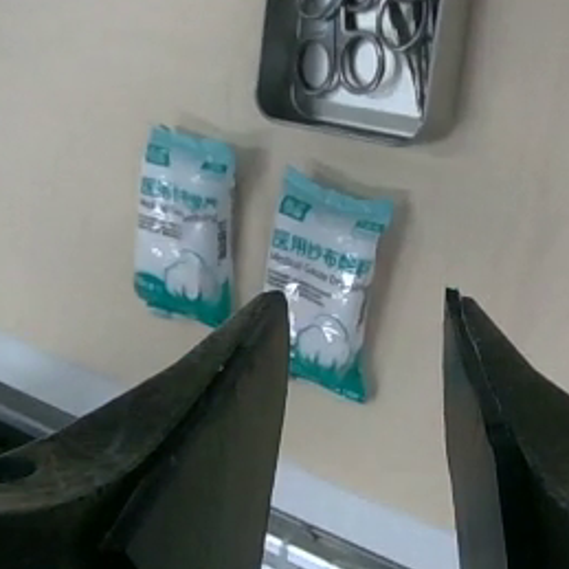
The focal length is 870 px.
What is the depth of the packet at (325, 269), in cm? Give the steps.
Actual size ≈ 8.9 cm
Edge pixels: (310, 381), (336, 192)
Size in pixels = √((336 - 310)² + (381 - 192)²) = 191 px
Distance = focal length · actual size / size in pixels = 870 · 8.9 / 191 = 40.5 cm
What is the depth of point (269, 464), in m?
0.135
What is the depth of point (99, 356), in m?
0.495
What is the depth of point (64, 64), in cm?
48.4
